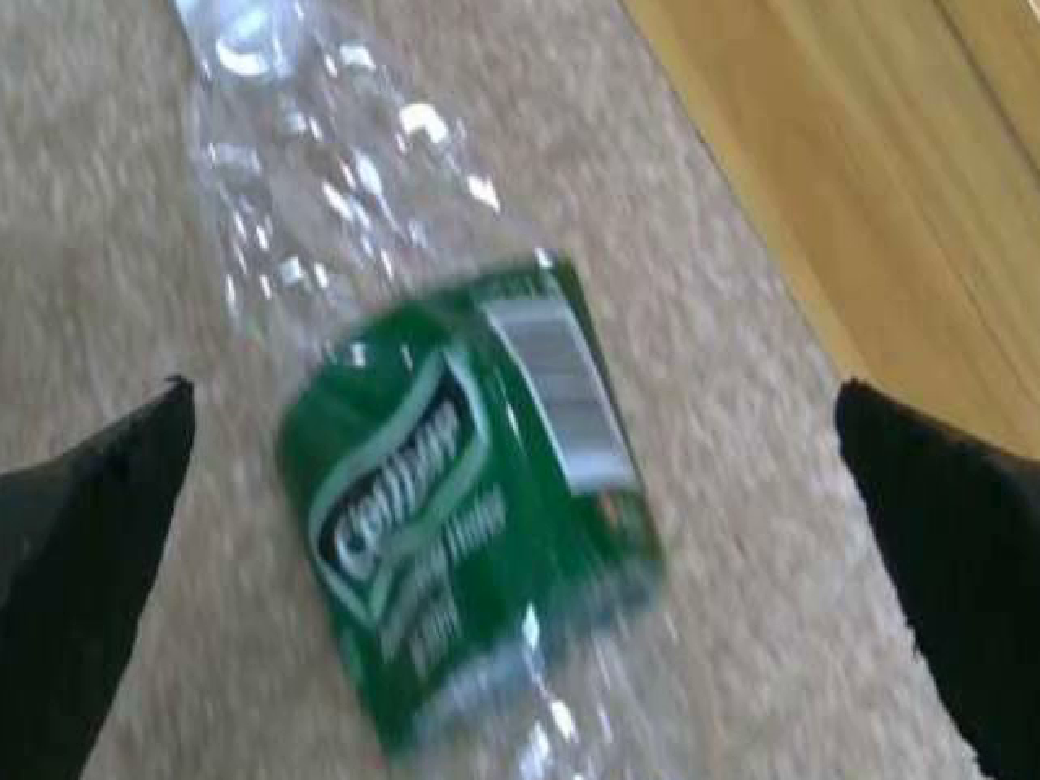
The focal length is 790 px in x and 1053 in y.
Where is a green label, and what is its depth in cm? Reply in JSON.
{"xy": [456, 460], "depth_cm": 13.2}
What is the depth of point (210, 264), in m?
0.177
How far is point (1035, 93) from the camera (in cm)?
19.5
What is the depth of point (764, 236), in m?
0.260
